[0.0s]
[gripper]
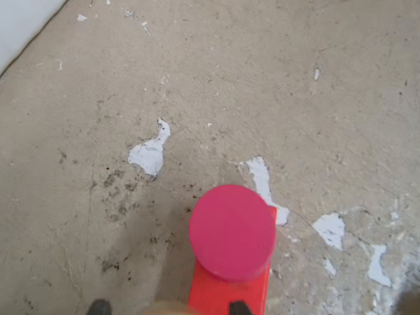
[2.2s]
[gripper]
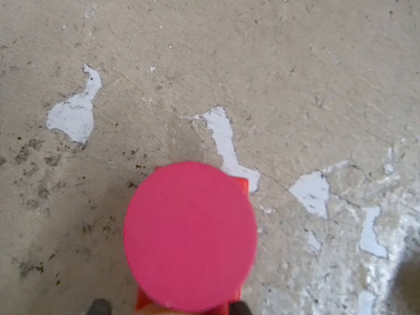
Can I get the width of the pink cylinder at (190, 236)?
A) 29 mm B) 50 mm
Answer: A)
